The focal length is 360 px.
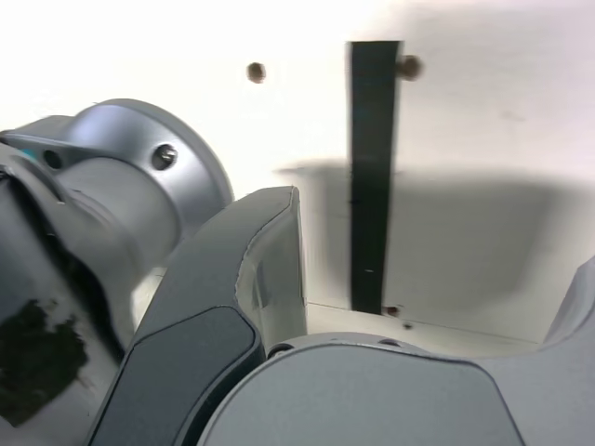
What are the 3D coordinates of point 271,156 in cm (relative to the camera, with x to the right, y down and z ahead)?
(-1.1, -3.3, 17.9)

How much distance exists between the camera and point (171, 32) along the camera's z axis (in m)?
0.159

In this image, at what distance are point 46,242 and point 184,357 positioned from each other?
91mm

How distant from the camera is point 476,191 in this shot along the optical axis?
159 millimetres

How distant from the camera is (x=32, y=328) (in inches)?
4.78

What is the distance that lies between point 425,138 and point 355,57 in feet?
0.145

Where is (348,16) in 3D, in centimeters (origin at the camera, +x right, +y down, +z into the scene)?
(2.0, -7.8, 13.5)

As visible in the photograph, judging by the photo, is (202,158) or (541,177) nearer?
(541,177)

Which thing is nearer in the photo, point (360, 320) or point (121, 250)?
point (121, 250)

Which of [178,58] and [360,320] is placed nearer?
[178,58]

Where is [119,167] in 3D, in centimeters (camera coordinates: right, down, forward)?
(-8.5, -2.7, 17.6)

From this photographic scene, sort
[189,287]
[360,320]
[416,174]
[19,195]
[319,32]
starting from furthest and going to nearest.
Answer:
[360,320], [416,174], [319,32], [19,195], [189,287]

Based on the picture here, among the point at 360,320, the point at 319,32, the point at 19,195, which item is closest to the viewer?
the point at 19,195

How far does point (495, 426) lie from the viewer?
0.157ft

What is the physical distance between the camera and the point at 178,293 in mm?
79

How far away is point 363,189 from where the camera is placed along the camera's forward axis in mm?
175

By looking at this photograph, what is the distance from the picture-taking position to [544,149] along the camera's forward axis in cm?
14.1

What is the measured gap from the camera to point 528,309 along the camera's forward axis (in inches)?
7.32

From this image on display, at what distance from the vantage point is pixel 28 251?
4.68 inches

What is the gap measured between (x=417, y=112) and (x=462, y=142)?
22mm

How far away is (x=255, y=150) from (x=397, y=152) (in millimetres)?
68

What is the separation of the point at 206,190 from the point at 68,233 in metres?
0.070
